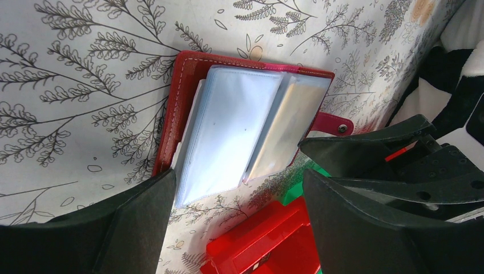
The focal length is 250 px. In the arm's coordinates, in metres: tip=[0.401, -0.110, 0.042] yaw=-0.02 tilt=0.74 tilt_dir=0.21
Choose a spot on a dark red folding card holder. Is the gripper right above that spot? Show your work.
Dark red folding card holder: pixel (194, 62)
Spot straight below the gripper: (222, 155)
Offset right in the image ≈ -0.009 m
Offset up in the image ≈ 0.065 m
Image right, in the arm's axes = (cos(yaw), sin(yaw)) = (cos(-0.02), sin(-0.02)) = (1.000, -0.020)
Image up, in the arm's axes = (-sin(yaw), cos(yaw)) = (0.020, 1.000)
Move = offset right × image right + offset up × image up = -0.009 × (1.000, -0.020) + 0.065 × (0.020, 1.000) = (-0.008, 0.065) m
New position = tip + move = (0.401, -0.110) + (-0.008, 0.065) = (0.393, -0.045) m
Distance to move = √((-0.008)² + 0.065²) = 0.065 m
Lined up (within 0.02 m)? 0.065 ≥ 0.02, so no
